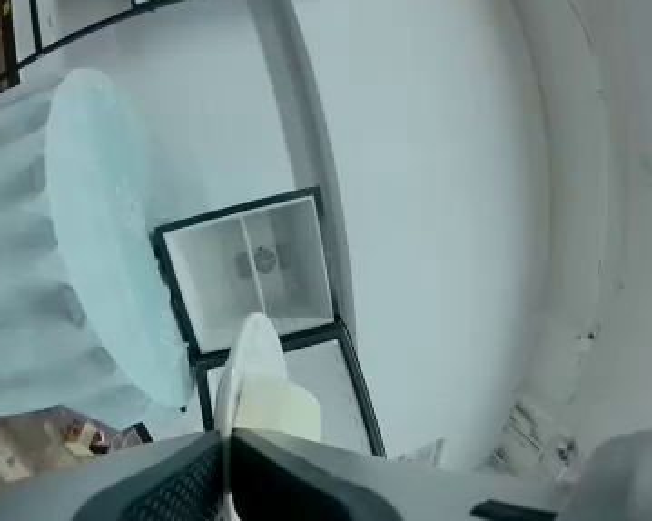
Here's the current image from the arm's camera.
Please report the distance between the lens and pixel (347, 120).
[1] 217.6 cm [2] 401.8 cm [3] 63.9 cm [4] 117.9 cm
4
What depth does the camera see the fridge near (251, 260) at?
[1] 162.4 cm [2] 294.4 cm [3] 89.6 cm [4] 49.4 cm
3
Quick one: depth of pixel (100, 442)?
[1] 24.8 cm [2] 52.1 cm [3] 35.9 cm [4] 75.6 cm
4
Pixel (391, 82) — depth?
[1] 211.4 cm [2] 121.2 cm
2
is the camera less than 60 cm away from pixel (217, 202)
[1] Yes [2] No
2
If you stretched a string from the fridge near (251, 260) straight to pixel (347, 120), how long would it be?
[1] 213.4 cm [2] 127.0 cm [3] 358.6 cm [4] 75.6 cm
4
